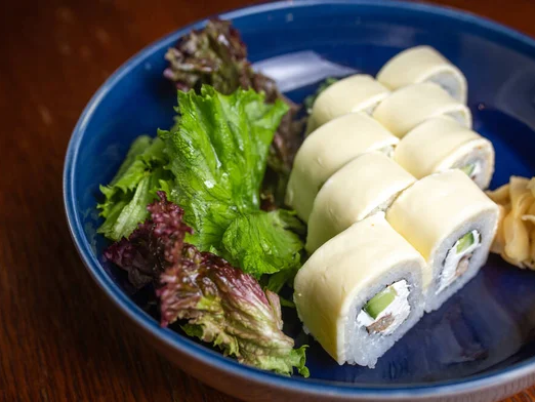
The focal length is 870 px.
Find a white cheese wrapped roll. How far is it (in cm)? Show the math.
Location: (360, 290)
Edge pixels: (331, 354), (388, 225)
Apparent span = √((388 - 331)² + (354 - 225)²) = 141 px
Real span ≈ 4.7 cm
Distance from the camera = focal length · real span / apparent span = 870 · 4.7 / 141 = 29.0 cm
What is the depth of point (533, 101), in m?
0.368
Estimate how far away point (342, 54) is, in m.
0.403
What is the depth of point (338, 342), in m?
0.286
